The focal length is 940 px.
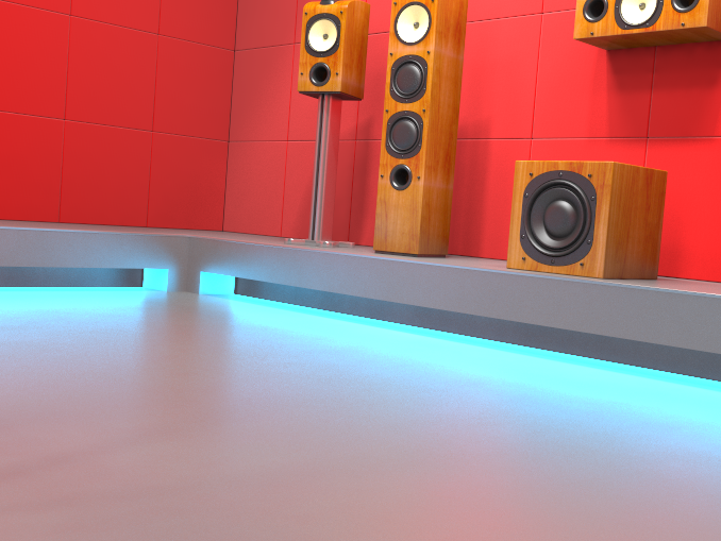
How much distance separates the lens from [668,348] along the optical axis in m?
2.79

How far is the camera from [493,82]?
3971 millimetres

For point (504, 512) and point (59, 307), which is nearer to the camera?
point (504, 512)

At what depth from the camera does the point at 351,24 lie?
3.91 metres

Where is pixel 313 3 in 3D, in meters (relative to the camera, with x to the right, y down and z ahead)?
(-0.20, -1.12, 3.94)

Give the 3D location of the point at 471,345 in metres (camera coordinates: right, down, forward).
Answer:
(0.36, 0.24, 3.04)

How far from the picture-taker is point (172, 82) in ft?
16.2

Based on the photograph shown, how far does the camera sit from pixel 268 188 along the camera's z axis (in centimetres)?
498

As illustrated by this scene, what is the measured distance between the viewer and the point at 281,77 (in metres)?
4.92

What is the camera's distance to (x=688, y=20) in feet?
10.3

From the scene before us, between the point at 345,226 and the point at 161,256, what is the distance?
37.9 inches

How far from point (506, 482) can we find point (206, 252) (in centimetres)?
278

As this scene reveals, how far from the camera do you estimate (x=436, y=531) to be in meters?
1.18

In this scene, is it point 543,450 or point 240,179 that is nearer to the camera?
point 543,450

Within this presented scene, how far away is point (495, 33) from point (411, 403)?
239 cm

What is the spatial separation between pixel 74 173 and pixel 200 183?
2.48 feet

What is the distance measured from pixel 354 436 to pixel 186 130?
143 inches

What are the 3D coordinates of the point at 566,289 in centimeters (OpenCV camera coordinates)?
(60, 6, 280)

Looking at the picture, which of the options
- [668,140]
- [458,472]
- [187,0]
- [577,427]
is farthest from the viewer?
[187,0]

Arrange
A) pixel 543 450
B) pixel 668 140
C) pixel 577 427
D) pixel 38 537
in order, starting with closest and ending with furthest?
pixel 38 537 → pixel 543 450 → pixel 577 427 → pixel 668 140

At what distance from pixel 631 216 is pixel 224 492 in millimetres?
2076

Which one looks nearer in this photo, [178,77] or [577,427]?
[577,427]

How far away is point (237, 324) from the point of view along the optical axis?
3116mm
